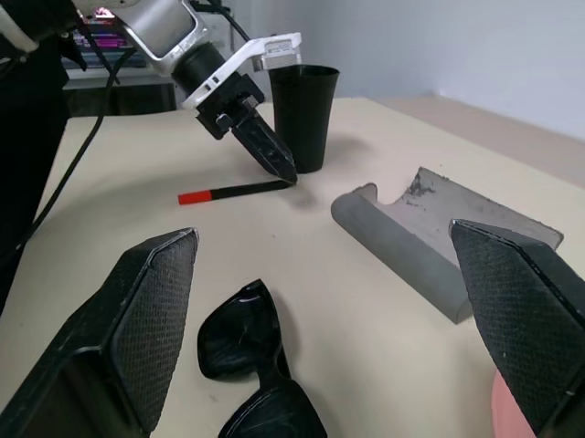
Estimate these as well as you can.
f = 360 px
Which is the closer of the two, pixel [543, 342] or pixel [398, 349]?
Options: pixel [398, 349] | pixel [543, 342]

pixel [543, 342]

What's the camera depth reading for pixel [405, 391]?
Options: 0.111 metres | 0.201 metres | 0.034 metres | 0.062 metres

0.201 metres

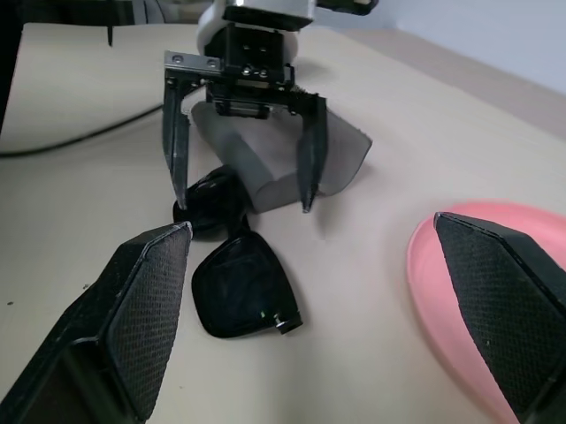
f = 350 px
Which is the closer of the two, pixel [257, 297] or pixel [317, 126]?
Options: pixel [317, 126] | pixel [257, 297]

pixel [257, 297]

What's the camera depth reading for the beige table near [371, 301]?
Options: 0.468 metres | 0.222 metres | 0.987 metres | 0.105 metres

0.222 metres

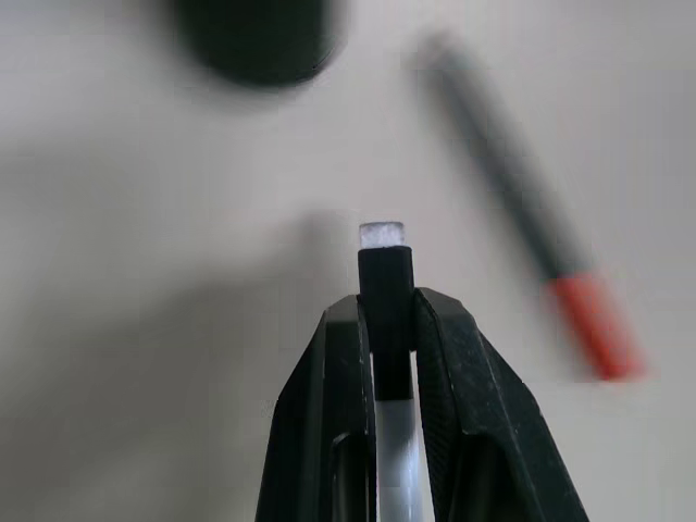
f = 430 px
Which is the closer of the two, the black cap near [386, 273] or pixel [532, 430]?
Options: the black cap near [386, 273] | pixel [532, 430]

pixel [532, 430]

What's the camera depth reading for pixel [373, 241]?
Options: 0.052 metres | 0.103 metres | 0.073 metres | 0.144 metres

0.103 metres

